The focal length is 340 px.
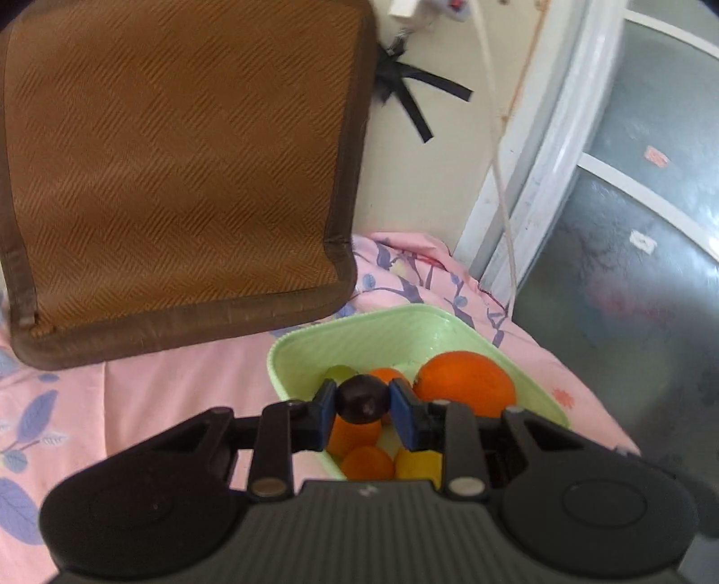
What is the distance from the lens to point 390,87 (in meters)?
0.306

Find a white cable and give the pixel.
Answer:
(505, 219)

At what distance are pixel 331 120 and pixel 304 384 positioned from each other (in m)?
0.238

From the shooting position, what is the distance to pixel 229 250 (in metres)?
0.310

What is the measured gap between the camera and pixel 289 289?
322 mm

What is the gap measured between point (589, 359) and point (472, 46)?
47.0 cm

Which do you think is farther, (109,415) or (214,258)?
(214,258)

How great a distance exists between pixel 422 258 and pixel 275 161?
0.816 ft

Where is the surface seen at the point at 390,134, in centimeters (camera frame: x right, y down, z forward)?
(2.7, -20.3, 35.1)

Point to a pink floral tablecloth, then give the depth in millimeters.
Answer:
[148, 387], 196 millimeters

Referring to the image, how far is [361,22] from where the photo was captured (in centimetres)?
22.8

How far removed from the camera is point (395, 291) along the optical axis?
1.205 ft

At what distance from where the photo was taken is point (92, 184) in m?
0.192

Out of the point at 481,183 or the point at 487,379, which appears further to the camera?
the point at 481,183

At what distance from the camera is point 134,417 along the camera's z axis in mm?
172

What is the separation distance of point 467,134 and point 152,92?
0.399 meters

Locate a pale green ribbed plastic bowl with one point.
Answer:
(407, 321)

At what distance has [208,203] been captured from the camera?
0.267 m

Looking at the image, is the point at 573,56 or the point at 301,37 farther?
the point at 573,56

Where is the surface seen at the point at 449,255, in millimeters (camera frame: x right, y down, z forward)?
(115, -76, 463)
